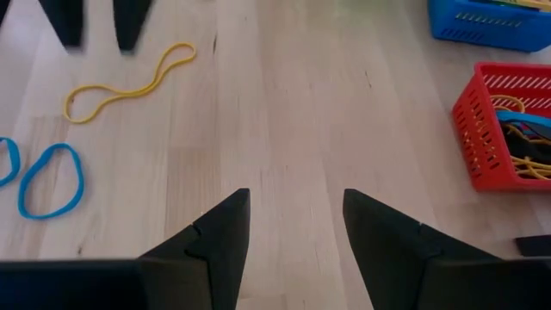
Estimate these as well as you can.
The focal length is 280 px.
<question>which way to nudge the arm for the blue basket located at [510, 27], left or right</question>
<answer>right</answer>
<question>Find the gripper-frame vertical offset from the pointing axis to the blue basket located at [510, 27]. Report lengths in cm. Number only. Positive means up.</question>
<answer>7.8</answer>
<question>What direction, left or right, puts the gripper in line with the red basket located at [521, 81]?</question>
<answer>right</answer>
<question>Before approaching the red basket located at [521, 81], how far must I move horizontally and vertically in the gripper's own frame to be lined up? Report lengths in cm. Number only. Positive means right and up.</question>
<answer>(22.1, 2.7)</answer>
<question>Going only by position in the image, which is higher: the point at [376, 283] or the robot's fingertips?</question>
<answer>the robot's fingertips</answer>
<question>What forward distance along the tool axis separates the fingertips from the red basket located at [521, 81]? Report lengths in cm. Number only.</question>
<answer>17.2</answer>
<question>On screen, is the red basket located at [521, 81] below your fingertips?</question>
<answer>no</answer>
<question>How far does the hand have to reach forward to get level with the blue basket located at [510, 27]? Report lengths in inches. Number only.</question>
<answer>9.2</answer>
